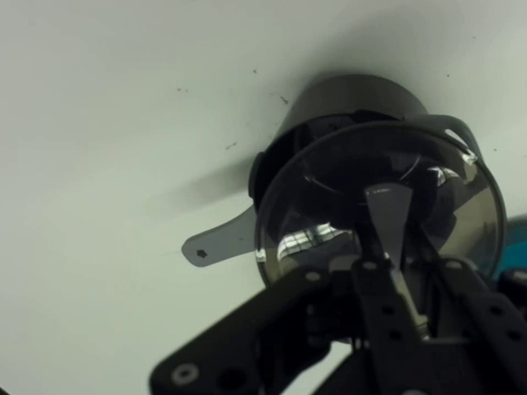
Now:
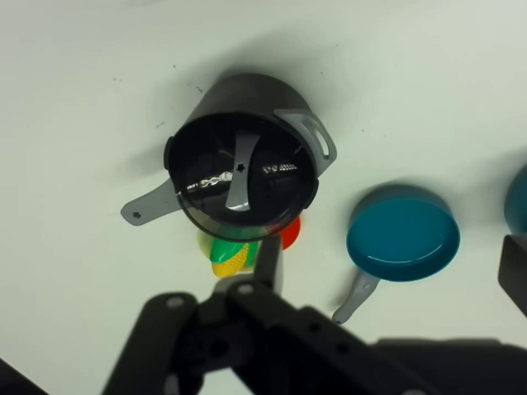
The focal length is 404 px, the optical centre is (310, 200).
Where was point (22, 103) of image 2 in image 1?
[69, 121]
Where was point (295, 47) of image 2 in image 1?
[415, 40]
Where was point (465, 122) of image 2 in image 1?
out of view
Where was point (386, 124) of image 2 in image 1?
out of view
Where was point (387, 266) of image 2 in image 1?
hidden
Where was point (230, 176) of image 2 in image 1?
hidden
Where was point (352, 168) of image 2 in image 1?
hidden
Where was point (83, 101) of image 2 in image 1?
[141, 117]
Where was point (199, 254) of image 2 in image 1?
hidden
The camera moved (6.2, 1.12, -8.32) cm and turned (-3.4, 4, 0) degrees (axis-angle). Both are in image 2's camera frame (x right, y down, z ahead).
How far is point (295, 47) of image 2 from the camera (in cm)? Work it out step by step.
Same point in image 1: (415, 40)
Lens distortion: small
Corrected for the turn = (415, 40) rotated by (3.4, -4, 0) degrees = (388, 14)
Shift in x = 388 - 295 = 93 px
Pixels from centre = 388 - 310 = 78 px
Depth = (focal length * move right - pixels from centre * move ahead) / shift = (404 * 6.2 - 78 * (-8.32)) / 93 = (2504.8 - (-648.96)) / 93 = 3153.76 / 93 = 33.9 cm
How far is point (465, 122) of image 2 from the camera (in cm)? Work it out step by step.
Same point in image 1: out of view, so can't triangulate
Depth by eye ≈ 36.5 cm
